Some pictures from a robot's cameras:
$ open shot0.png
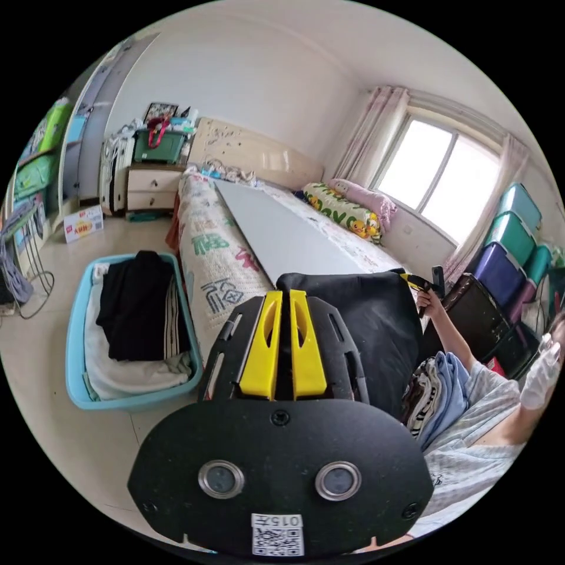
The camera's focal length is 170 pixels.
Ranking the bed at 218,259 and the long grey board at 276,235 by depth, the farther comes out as the long grey board.
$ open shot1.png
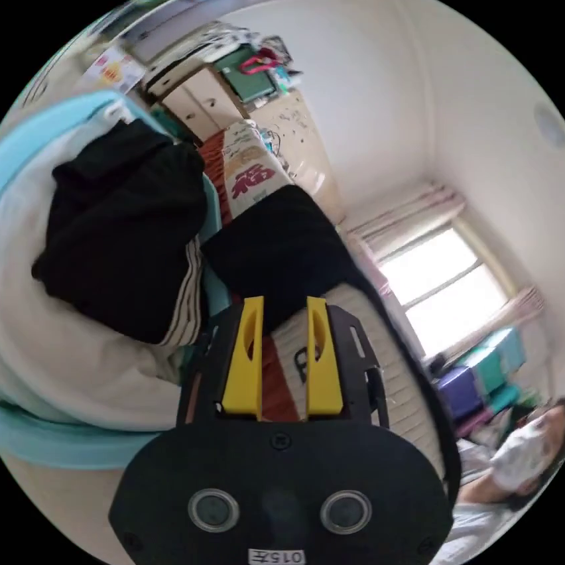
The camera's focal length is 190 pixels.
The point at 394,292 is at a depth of 2252 mm.
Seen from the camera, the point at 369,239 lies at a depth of 2885 mm.
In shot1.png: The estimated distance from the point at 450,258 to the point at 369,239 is 1537 mm.
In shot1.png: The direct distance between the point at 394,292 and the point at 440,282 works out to 1041 mm.
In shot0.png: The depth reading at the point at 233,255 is 460 mm.
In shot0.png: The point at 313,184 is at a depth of 2166 mm.
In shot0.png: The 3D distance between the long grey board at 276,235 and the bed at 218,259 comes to 317 mm.
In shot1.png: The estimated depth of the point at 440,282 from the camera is 2342 mm.
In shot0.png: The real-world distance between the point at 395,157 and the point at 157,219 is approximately 3622 mm.
